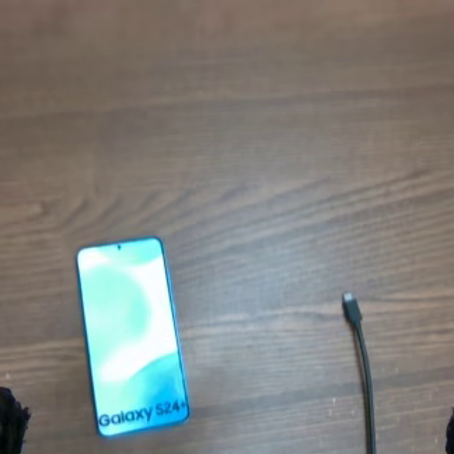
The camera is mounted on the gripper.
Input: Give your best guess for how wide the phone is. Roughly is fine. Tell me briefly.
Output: Somewhere near 7cm.
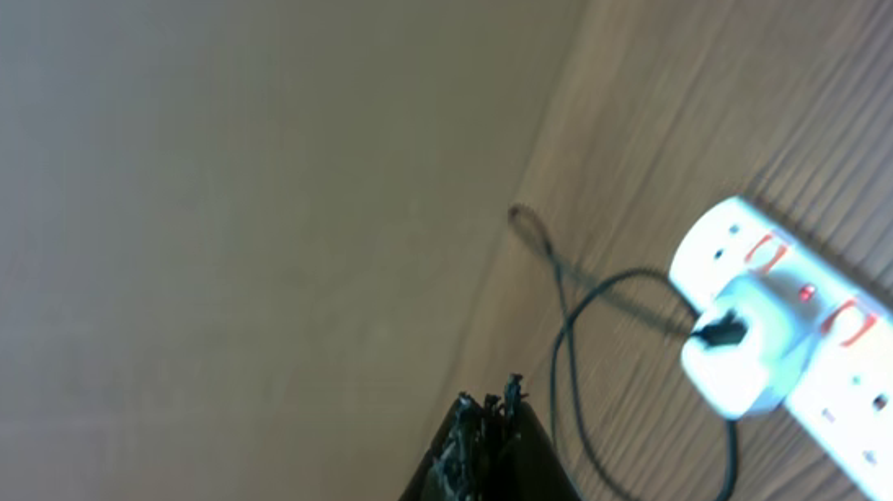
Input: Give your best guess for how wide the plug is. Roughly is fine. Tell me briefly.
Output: Somewhere near 6cm.
